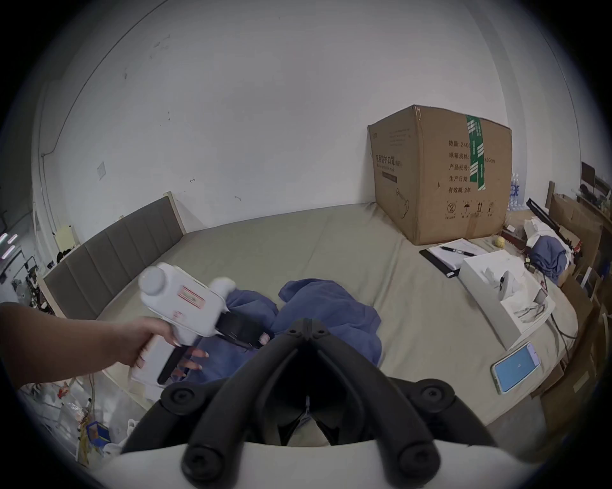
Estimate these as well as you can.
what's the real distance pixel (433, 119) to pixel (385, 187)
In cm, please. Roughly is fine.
That's roughly 49cm.

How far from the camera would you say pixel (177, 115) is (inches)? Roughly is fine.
That's 35in.

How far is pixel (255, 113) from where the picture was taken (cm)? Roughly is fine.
About 91cm from the camera.

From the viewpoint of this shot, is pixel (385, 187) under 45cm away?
No.

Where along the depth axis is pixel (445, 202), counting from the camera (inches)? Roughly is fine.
Pixel (445, 202) sits about 20in away.

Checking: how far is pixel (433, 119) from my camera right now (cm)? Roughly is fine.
38cm from the camera.

